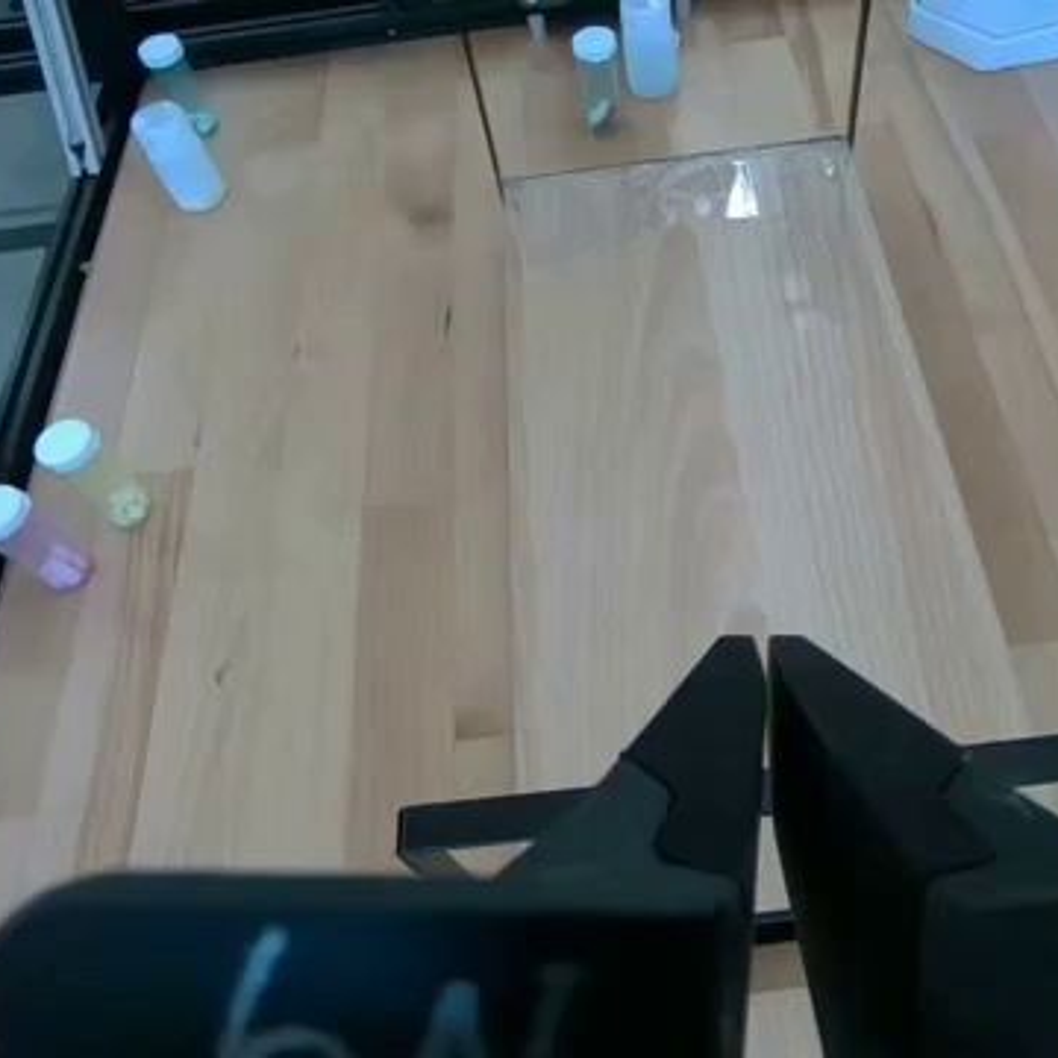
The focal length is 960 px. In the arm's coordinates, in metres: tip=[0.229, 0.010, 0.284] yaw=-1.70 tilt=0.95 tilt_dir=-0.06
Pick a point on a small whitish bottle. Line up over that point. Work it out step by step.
Small whitish bottle: pixel (69, 454)
Spot straight below the gripper: (767, 1005)
Error right in the image ≈ -0.315 m
Error up in the image ≈ 0.226 m
Image right, in the arm's axes = (cos(yaw), sin(yaw)) = (cos(-1.70), sin(-1.70)) = (-0.129, -0.992)
Image up, in the arm's axes = (-sin(yaw), cos(yaw)) = (0.992, -0.129)
Move = error right × image right + error up × image up = -0.315 × (-0.129, -0.992) + 0.226 × (0.992, -0.129) = (0.265, 0.283) m
Goal = tip + move = (0.229, 0.010) + (0.265, 0.283) = (0.494, 0.293) m
Length of the move = √(0.265² + 0.283²) = 0.388 m
Lined up to begin with (within 0.02 m)? 0.388 ≥ 0.02, so no
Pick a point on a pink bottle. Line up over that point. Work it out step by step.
Pink bottle: pixel (4, 524)
Spot straight below the gripper: (767, 1005)
Error right in the image ≈ -0.334 m
Error up in the image ≈ 0.189 m
Image right, in the arm's axes = (cos(yaw), sin(yaw)) = (cos(-1.70), sin(-1.70)) = (-0.129, -0.992)
Image up, in the arm's axes = (-sin(yaw), cos(yaw)) = (0.992, -0.129)
Move = error right × image right + error up × image up = -0.334 × (-0.129, -0.992) + 0.189 × (0.992, -0.129) = (0.231, 0.307) m
Goal = tip + move = (0.229, 0.010) + (0.231, 0.307) = (0.460, 0.317) m
Length of the move = √(0.231² + 0.307²) = 0.384 m
Lined up to begin with (within 0.02 m)? 0.384 ≥ 0.02, so no
